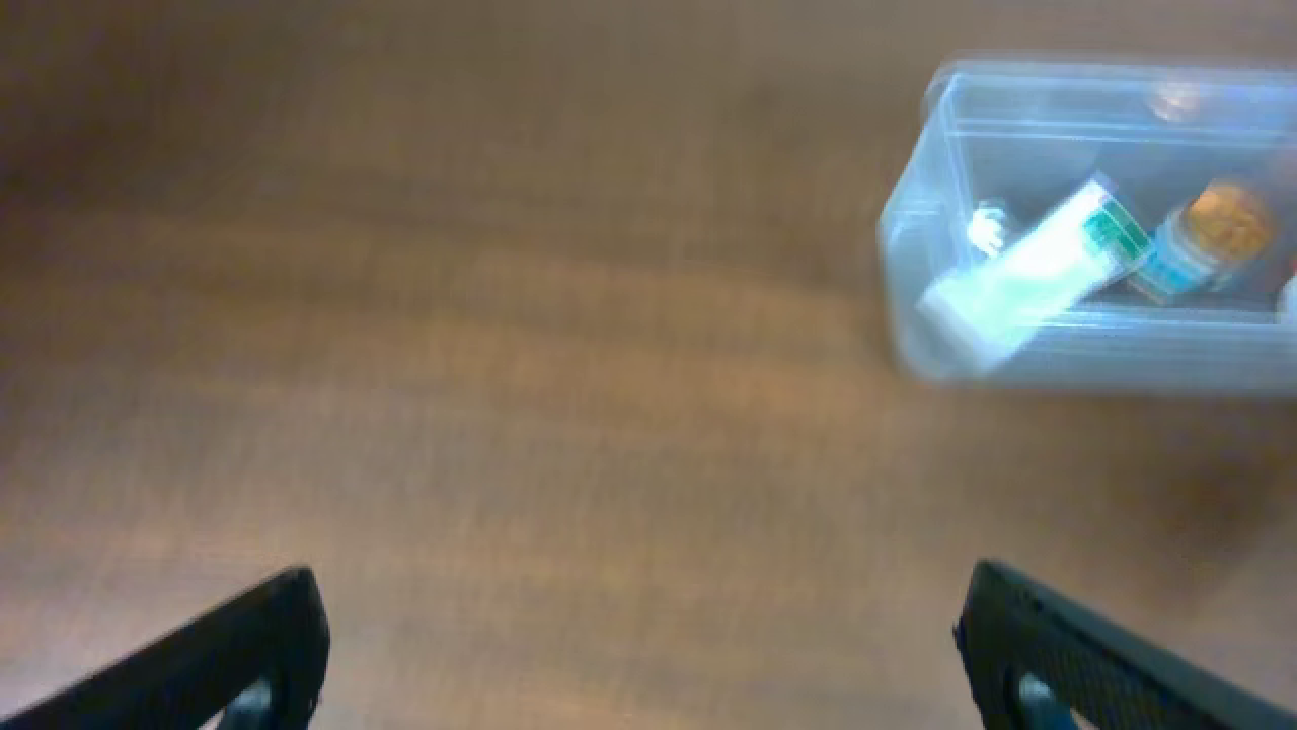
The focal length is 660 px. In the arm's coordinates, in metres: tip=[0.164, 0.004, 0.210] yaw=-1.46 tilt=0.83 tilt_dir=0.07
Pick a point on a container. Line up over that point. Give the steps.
Container: at (1042, 128)
Spot straight below the gripper: (624, 618)
Gap right in the picture: about 0.216 m
Gap up in the picture: about 0.244 m
Picture right, in the arm's axes = (cos(yaw), sin(yaw)) = (cos(-1.46), sin(-1.46)) = (0.111, -0.994)
Picture up, in the arm's axes = (-sin(yaw), cos(yaw)) = (0.994, 0.111)
Move = gap right * picture right + gap up * picture up = 0.216 * (0.111, -0.994) + 0.244 * (0.994, 0.111) = (0.267, -0.188) m
New position = tip + move = (0.164, 0.004) + (0.267, -0.188) = (0.431, -0.184) m
Length of the move = sqrt(0.267^2 + (-0.188)^2) = 0.327 m
Lined up already (within 0.02 m)? 0.327 >= 0.02, so no
